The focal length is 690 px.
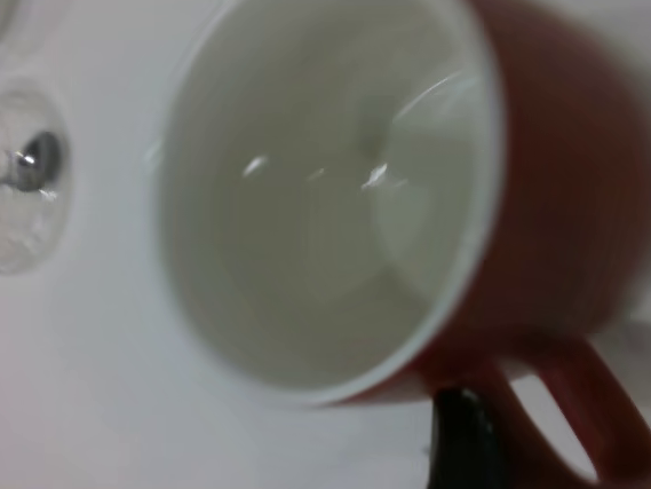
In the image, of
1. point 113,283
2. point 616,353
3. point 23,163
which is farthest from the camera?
point 23,163

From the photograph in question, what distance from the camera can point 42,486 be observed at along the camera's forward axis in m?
0.287

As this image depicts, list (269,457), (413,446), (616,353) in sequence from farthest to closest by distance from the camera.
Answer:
1. (269,457)
2. (413,446)
3. (616,353)

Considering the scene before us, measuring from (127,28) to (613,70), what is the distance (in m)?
0.186

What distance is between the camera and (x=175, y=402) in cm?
24.0

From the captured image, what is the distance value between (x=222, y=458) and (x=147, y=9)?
0.162 meters

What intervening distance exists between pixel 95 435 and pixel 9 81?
0.164 m

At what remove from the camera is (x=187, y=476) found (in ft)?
0.765

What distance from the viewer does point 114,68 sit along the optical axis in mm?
272

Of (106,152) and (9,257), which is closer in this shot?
(106,152)

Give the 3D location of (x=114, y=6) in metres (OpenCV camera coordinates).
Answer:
(-0.081, -0.092, 0.271)

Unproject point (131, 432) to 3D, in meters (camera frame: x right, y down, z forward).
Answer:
(-0.070, 0.068, 0.252)

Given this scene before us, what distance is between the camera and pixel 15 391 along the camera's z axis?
299 mm

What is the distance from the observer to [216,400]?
0.228m

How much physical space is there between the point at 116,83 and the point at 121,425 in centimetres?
12.9

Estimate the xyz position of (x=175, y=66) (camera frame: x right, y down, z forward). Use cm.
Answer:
(-5.3, -6.3, 24.8)

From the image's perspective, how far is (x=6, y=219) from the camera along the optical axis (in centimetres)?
31.5

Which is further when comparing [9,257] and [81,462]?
[9,257]

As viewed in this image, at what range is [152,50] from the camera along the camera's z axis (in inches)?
10.14

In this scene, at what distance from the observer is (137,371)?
0.827 feet

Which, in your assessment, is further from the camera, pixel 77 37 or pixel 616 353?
pixel 77 37

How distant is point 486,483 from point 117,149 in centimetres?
21.5

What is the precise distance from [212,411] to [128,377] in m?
0.043
